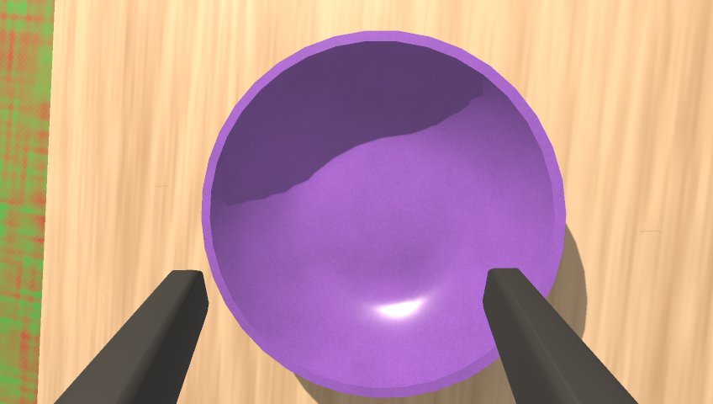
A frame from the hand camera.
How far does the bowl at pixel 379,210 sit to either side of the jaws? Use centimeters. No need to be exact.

right: 1 centimeter

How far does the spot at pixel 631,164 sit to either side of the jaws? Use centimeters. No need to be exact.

right: 9 centimeters

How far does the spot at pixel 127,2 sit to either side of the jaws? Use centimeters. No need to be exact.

left: 9 centimeters

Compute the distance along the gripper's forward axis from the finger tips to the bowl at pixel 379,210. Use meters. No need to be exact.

~0.05 meters

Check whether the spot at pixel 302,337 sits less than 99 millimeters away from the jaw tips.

yes

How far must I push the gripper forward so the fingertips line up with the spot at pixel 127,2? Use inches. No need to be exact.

~4 inches

